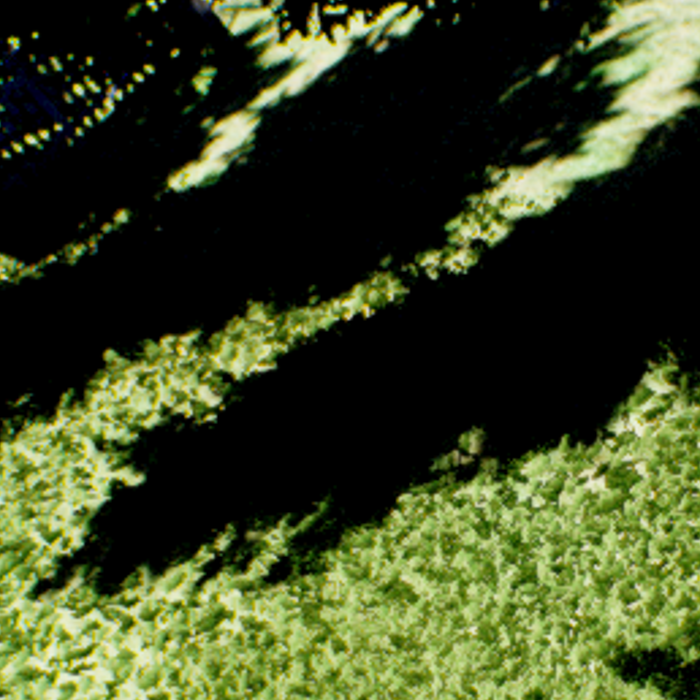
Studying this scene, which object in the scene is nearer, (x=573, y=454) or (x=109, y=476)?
(x=573, y=454)

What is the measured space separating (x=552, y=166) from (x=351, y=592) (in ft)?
14.3

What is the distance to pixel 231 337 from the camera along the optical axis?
25.7 ft

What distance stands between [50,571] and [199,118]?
26.2 feet

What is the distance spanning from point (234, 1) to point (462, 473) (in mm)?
11768

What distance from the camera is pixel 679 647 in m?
3.51

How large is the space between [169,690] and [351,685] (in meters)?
1.29

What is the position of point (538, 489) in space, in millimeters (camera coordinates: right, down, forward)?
(1038, 774, 4681)

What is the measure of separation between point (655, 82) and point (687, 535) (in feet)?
16.2

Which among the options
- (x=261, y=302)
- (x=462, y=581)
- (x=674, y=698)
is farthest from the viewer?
(x=261, y=302)

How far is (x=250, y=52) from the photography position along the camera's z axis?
1366 cm

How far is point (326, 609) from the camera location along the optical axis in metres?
4.86

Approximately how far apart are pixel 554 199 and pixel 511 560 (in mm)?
3653

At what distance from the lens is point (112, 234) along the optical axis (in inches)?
471

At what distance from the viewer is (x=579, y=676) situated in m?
3.68

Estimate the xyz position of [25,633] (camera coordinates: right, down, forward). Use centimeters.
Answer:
(-211, 192, 606)

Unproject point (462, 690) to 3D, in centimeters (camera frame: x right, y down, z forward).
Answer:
(52, 164, 396)

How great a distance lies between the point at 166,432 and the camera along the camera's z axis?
7.20m

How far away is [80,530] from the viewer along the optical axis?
6870mm

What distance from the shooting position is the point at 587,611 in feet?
12.8

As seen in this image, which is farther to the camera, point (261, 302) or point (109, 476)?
point (261, 302)

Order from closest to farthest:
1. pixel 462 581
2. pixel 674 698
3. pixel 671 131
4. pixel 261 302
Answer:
pixel 674 698 < pixel 462 581 < pixel 671 131 < pixel 261 302

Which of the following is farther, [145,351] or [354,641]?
[145,351]
